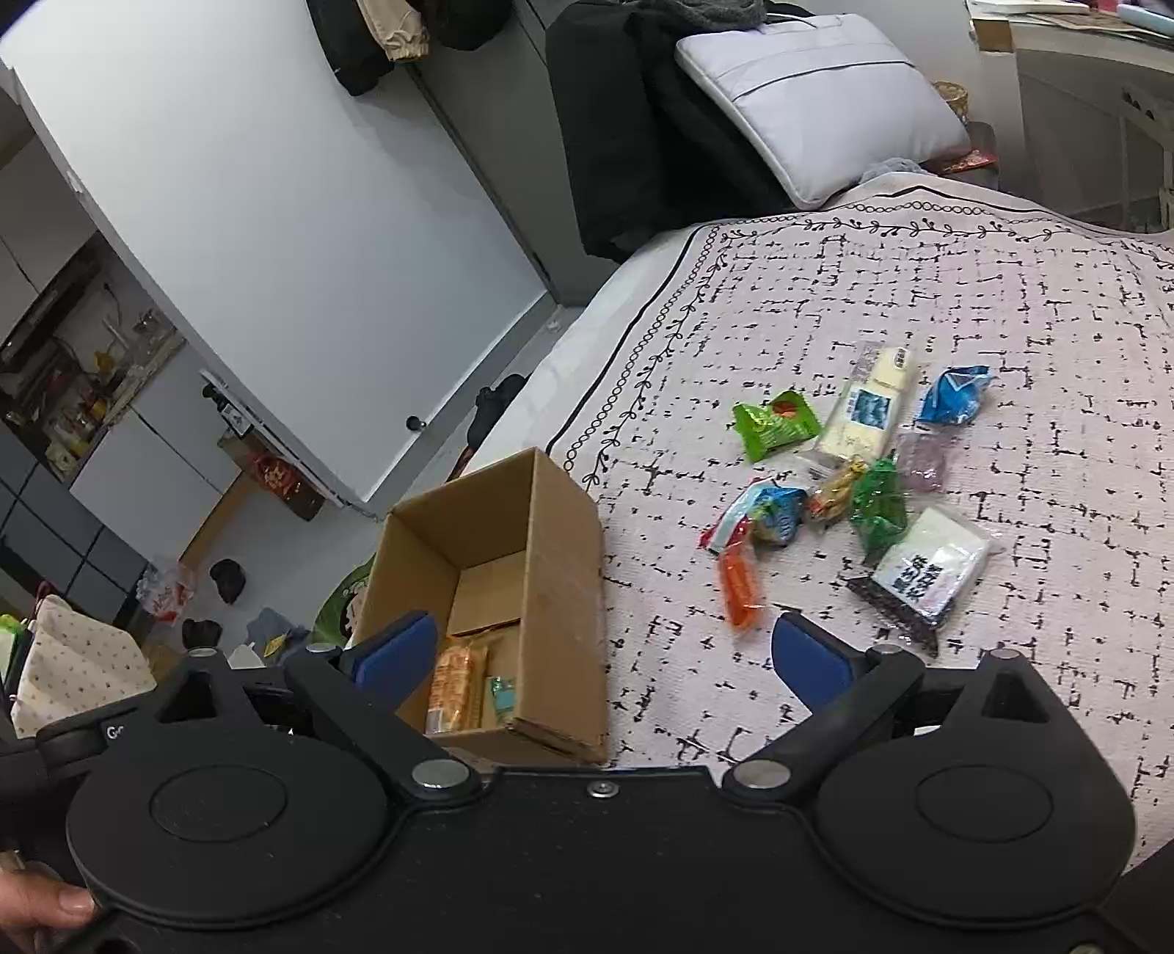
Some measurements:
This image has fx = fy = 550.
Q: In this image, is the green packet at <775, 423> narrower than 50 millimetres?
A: yes
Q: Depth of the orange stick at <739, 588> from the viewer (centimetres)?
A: 31.8
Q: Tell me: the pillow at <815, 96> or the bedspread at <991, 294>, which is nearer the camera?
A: bedspread
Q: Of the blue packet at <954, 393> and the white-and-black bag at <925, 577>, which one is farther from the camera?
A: blue packet
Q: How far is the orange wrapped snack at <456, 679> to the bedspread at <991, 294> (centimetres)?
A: 54.1
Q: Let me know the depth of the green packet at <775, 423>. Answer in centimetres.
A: 38.4
